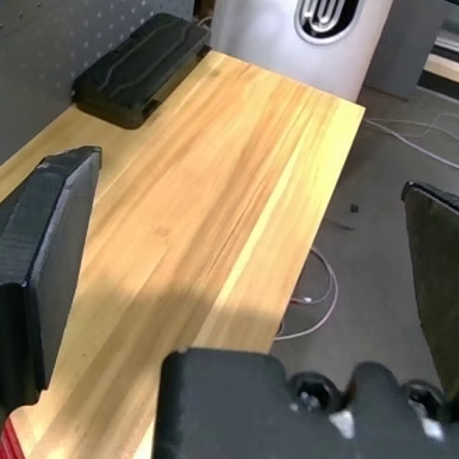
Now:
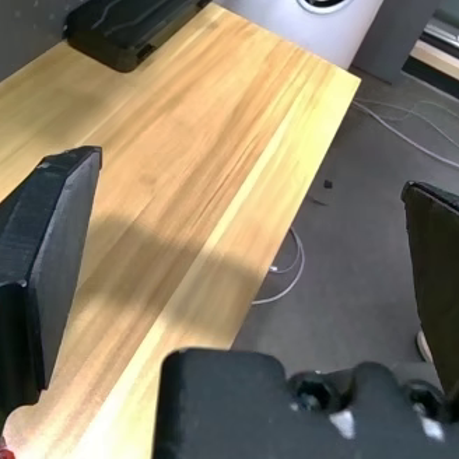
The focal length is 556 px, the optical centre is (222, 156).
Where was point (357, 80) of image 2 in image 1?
[361, 109]
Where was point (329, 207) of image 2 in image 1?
[358, 232]
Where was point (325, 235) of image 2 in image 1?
[356, 261]
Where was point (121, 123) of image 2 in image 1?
[132, 179]
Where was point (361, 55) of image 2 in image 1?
[371, 77]
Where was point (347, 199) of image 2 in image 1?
[375, 221]
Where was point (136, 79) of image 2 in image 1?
[144, 134]
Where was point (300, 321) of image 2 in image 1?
[339, 350]
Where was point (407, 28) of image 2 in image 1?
[416, 44]
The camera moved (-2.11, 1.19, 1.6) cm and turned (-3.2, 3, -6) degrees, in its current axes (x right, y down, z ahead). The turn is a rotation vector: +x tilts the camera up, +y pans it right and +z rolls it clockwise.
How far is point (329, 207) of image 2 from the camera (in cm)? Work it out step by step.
Match in image 1: (358, 232)
Lens distortion: small
With the camera's turn undone = (358, 232) rotated by (3.2, -3, 6) degrees = (320, 212)
Shift in x = 320 - 329 = -9 px, too small to triangulate
Depth by eye ≈ 136.4 cm
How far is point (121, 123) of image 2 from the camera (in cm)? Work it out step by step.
Match in image 1: (132, 179)
Lens distortion: small
With the camera's turn undone = (132, 179) rotated by (3.2, -3, 6) degrees = (102, 137)
Shift in x = 102 - 121 = -19 px
Pixels from centre = 102 - 222 = -120 px
Depth = (focal length × move right - pixels from centre × move ahead) / shift = (556 × (-2.11) - (-120) × 1.6) / (-19) = (-1173.16 - (-192)) / (-19) = -981.16 / (-19) = 51.6 cm
